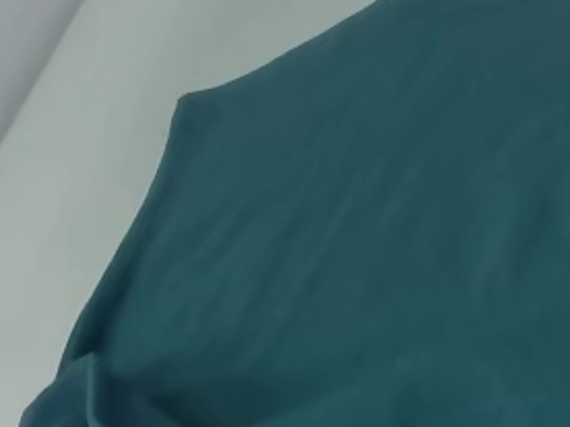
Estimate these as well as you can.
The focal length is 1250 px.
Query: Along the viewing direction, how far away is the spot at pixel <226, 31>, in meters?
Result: That's 0.849 meters.
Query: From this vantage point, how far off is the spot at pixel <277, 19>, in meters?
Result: Roughly 0.792 meters.
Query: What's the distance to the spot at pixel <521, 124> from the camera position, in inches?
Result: Roughly 20.1 inches from the viewpoint.
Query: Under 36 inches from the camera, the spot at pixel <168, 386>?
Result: yep
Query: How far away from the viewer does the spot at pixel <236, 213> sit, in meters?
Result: Its depth is about 0.645 meters.
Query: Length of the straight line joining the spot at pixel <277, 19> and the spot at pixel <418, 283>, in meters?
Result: Best guess: 0.343 meters.
